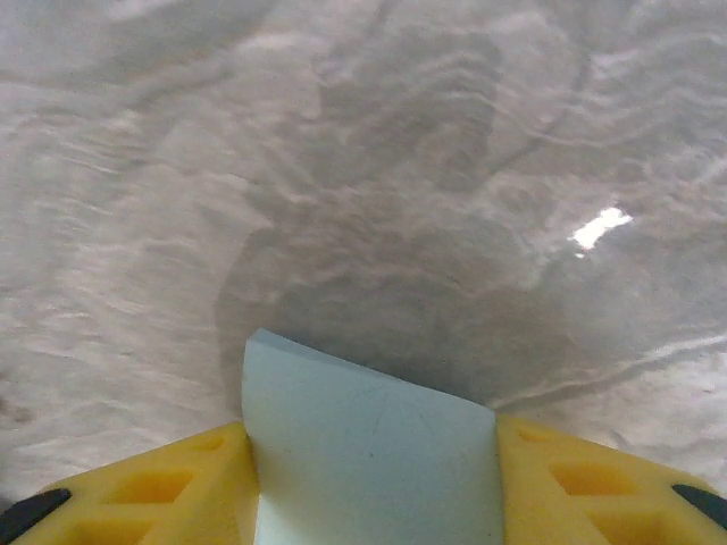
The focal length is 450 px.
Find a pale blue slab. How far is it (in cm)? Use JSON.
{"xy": [372, 459], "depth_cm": 8.3}
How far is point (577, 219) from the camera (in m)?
0.078
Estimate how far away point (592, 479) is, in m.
0.072
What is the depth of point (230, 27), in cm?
7.1
